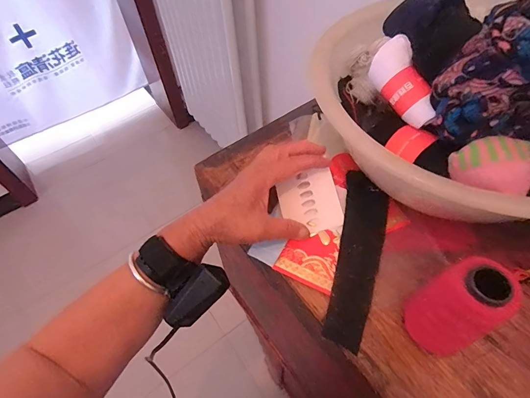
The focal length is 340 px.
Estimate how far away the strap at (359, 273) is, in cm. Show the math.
Edge pixels: (367, 177), (341, 346)
Actual size ≈ 17.4 cm
Size in the image = √((367 - 341)² + (346 - 177)²) = 171 px
Depth = focal length · actual size / size in the image = 340 · 17.4 / 171 = 34.6 cm
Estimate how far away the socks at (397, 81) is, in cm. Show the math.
Edge pixels: (383, 44), (420, 128)
Actual size ≈ 9.3 cm
Size in the image = √((420 - 383)² + (128 - 44)²) = 92 px
Depth = focal length · actual size / size in the image = 340 · 9.3 / 92 = 34.4 cm
